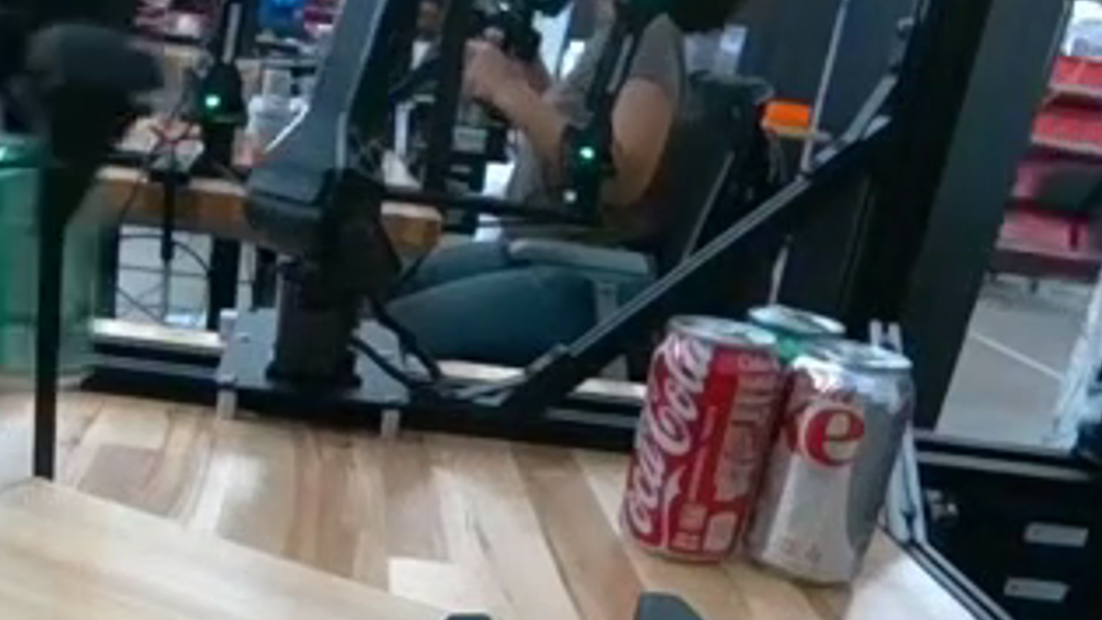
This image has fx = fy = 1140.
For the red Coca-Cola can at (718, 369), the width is 66 mm.
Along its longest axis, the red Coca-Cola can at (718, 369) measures 130 mm.
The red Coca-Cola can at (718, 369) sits 585 mm from the camera.
